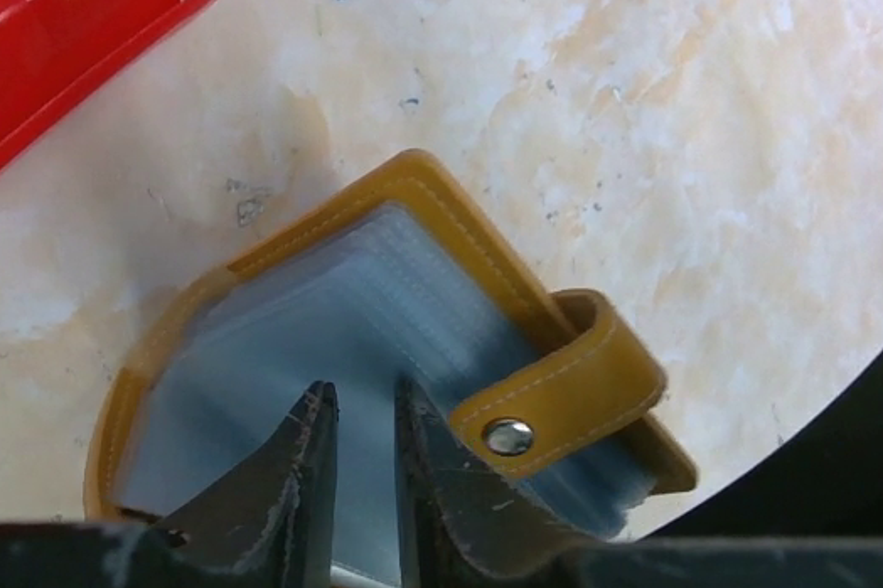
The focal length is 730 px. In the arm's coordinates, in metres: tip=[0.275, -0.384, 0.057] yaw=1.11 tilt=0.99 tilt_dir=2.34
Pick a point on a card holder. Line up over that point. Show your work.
Card holder: pixel (390, 290)
Where the gripper would land: (364, 401)
Gap right in the picture ≈ -0.003 m
Gap up in the picture ≈ 0.022 m
Picture right, in the arm's axes = (cos(yaw), sin(yaw)) = (cos(1.11), sin(1.11)) = (0.445, 0.896)
Picture up, in the arm's axes = (-sin(yaw), cos(yaw)) = (-0.896, 0.445)
Move = gap right * picture right + gap up * picture up = -0.003 * (0.445, 0.896) + 0.022 * (-0.896, 0.445) = (-0.021, 0.007) m
New position = tip + move = (0.275, -0.384) + (-0.021, 0.007) = (0.254, -0.377) m
Distance to move = sqrt((-0.021)^2 + 0.007^2) = 0.022 m
Lined up before the move (within 0.02 m)? 0.022 >= 0.02, so no
